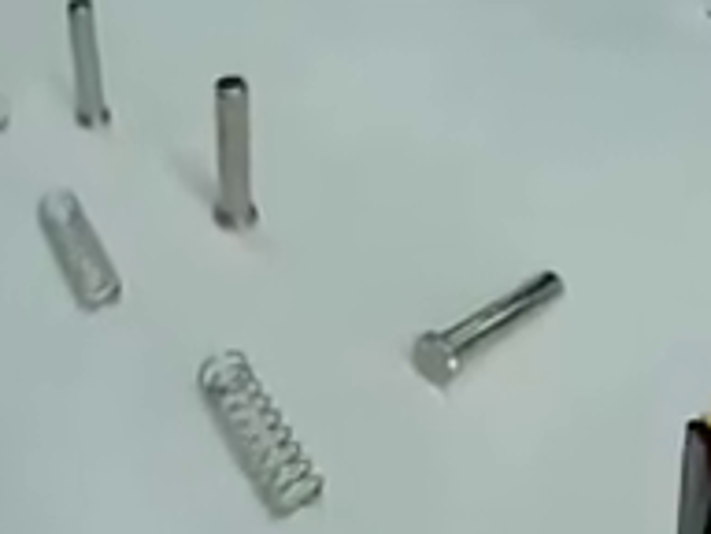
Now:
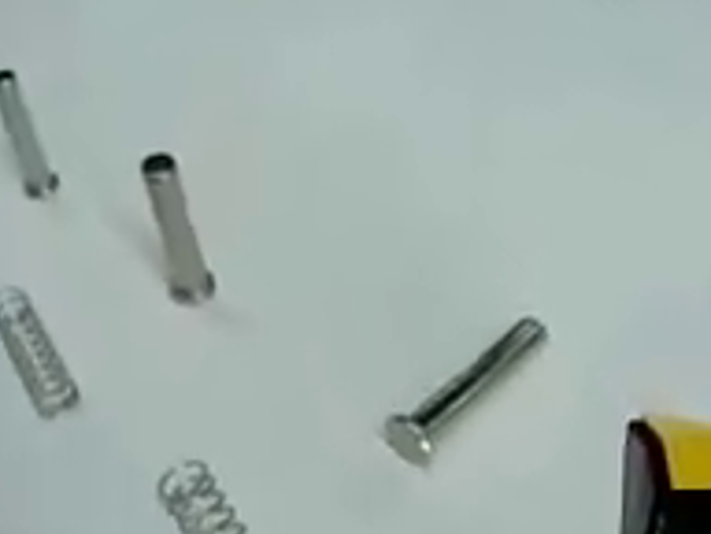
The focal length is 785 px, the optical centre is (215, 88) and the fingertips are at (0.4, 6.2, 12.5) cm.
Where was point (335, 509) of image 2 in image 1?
[363, 411]
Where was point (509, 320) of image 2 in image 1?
[532, 272]
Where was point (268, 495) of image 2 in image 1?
[300, 393]
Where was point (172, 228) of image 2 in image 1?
[230, 149]
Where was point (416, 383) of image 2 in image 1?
[443, 314]
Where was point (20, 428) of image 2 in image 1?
[60, 318]
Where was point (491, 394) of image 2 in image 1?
[512, 331]
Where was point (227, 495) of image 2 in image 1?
[263, 385]
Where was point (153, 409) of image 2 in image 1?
[194, 311]
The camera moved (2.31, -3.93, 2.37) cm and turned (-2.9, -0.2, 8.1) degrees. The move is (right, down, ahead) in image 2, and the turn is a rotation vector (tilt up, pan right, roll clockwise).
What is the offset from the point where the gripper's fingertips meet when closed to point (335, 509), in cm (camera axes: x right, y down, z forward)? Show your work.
Same point in image 1: (363, 411)
Lens distortion: too large to triangulate
Depth by eye: about 19.0 cm
Right of the camera: about 3.3 cm
Down from the camera: about 11.5 cm
From the fingertips = (right, down, depth) - fingertips = (3.3, 11.5, 19.0) - (0.4, 6.2, 12.5) = (2.9, 5.3, 6.5) cm
Between the fingers? no
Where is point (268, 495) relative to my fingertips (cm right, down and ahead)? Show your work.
Same point in image 1: (300, 393)
Lens distortion: too large to triangulate
Depth by eye: about 19.9 cm
Right of the camera: about 1.5 cm
Down from the camera: about 11.4 cm
From the fingertips = (right, down, depth) - fingertips = (1.5, 11.4, 19.9) - (0.4, 6.2, 12.5) = (1.1, 5.2, 7.4) cm
Between the fingers? no
